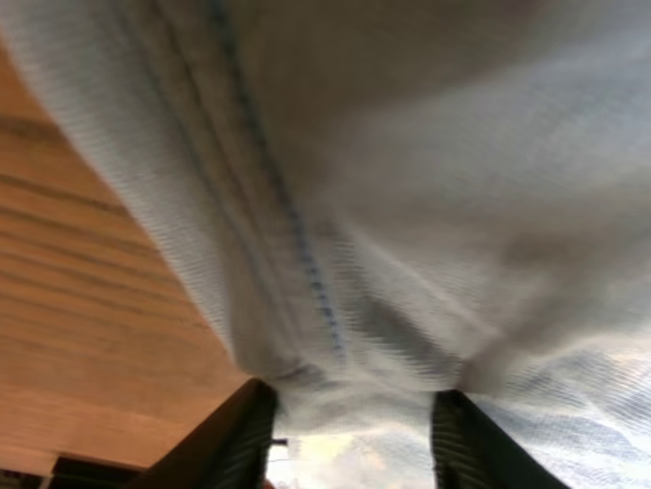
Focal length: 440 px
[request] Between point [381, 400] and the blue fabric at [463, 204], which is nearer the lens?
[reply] the blue fabric at [463, 204]
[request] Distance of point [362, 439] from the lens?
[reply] 11.8 cm
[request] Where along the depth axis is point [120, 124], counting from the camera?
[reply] 5.3 cm
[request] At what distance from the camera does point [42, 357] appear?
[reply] 11.3 cm
